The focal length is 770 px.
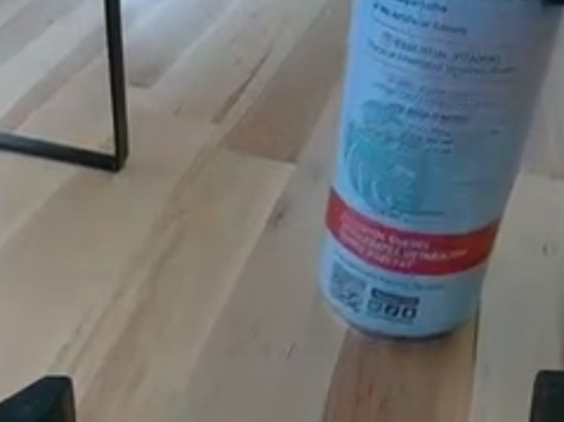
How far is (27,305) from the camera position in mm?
265

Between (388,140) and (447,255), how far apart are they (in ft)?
0.140

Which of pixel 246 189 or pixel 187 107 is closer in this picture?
pixel 246 189

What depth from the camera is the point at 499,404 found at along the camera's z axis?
9.58 inches

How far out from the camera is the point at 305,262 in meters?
0.296

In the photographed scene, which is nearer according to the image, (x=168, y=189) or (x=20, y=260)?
(x=20, y=260)

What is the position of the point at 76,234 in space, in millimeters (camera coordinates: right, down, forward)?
(-82, 10, 301)

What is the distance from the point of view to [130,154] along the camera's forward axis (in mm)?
353

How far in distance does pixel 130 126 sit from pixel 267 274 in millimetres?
128

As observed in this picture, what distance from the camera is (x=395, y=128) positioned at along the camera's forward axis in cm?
22.3

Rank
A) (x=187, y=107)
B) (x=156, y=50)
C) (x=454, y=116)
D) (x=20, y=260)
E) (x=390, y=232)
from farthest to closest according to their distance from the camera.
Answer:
(x=156, y=50)
(x=187, y=107)
(x=20, y=260)
(x=390, y=232)
(x=454, y=116)

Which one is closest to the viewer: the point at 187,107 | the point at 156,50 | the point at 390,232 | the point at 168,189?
the point at 390,232

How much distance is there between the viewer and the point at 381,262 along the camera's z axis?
249mm

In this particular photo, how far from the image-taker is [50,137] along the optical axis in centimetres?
36.0

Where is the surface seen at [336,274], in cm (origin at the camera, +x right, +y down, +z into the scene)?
(1.9, 2.3, 26.9)

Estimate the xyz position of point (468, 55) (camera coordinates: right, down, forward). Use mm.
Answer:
(47, -39, 203)

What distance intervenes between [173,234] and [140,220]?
0.055ft

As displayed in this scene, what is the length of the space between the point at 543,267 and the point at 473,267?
0.227 feet

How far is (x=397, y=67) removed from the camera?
0.214 metres

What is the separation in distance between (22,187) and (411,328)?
0.578 feet

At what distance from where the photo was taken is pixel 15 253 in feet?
0.945

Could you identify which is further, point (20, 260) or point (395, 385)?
point (20, 260)

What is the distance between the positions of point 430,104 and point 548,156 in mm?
184
